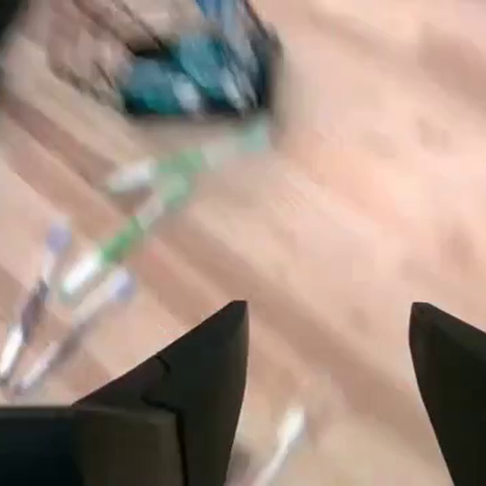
> In this wrist-cam shot, is the caddy at (x=193, y=61) right of the fingers?
Nope
> Identify whether the end effector should move up or down in the wrist image to point at the caddy at (x=193, y=61).
Up
